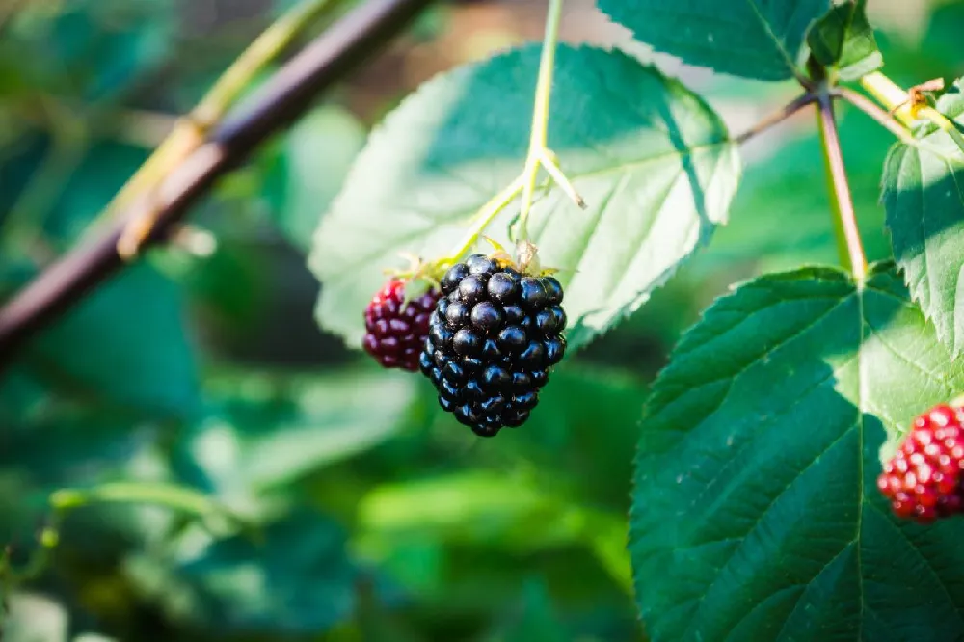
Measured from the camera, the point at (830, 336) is 7.3 inches away.
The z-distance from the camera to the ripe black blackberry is 7.1 inches.
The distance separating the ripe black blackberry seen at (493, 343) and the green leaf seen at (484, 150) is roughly 1.5 inches.
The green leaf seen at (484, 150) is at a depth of 8.0 inches.
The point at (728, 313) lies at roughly 7.4 inches from the camera.
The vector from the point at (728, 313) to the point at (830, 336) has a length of 0.6 inches.
